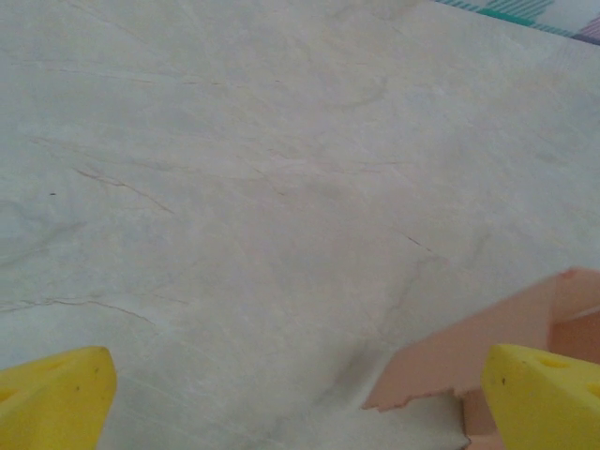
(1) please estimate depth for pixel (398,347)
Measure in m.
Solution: Roughly 0.202 meters
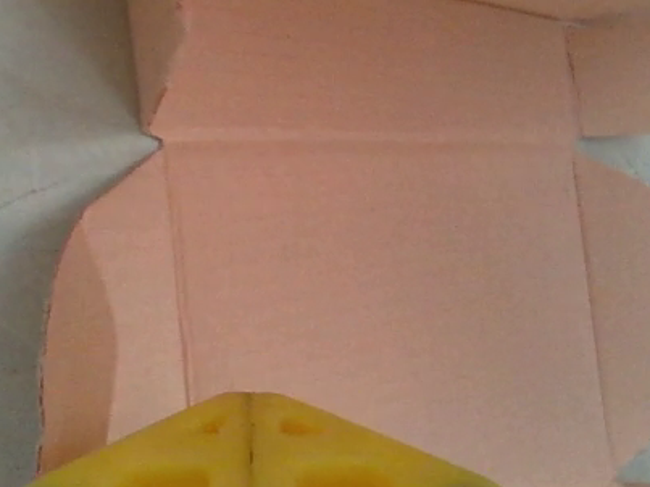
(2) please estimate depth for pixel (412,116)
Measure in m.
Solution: Roughly 0.159 meters
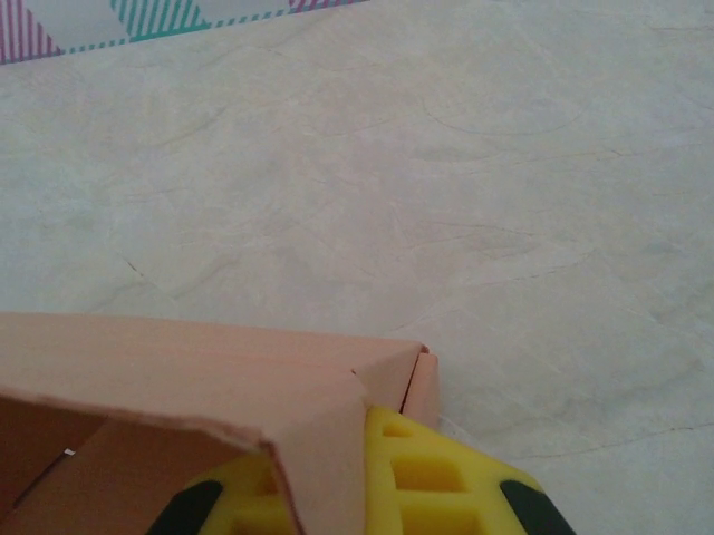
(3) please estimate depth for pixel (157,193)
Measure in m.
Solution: Roughly 0.290 meters
